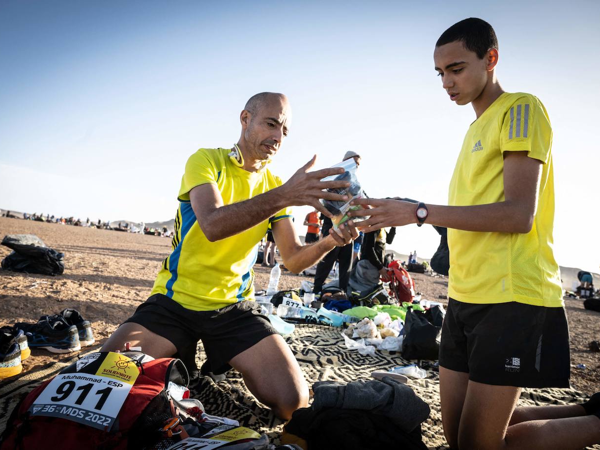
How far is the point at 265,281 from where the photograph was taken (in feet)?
37.5

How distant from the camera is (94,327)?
488 centimetres

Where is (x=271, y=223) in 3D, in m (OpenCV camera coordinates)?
(-0.30, -0.01, 3.65)

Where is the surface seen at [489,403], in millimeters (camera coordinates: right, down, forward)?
(1153, 1086, 2095)

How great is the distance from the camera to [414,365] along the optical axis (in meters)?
4.15

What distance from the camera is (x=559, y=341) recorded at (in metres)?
2.12

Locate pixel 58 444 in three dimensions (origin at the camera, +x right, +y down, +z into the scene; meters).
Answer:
(-1.11, 1.01, 1.58)

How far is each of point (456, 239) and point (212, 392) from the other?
2493 mm

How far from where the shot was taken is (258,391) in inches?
108

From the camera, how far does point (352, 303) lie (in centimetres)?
729

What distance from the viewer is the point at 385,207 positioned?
7.28 feet

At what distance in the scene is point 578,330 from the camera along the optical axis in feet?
29.6

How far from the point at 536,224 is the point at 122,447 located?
2.67 m

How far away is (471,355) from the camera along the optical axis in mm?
2243

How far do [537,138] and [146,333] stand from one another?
3.05 meters

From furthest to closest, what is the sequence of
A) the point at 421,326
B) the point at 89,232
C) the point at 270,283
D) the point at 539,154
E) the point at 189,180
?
the point at 89,232 → the point at 270,283 → the point at 421,326 → the point at 189,180 → the point at 539,154

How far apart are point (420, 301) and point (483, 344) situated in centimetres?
716

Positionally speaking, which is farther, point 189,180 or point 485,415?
point 189,180

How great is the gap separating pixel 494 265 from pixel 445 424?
132 cm

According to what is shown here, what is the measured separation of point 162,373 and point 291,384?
3.47 feet

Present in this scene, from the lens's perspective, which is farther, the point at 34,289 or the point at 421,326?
the point at 34,289

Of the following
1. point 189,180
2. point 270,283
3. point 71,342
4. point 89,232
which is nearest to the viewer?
point 189,180

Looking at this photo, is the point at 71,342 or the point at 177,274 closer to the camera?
the point at 177,274
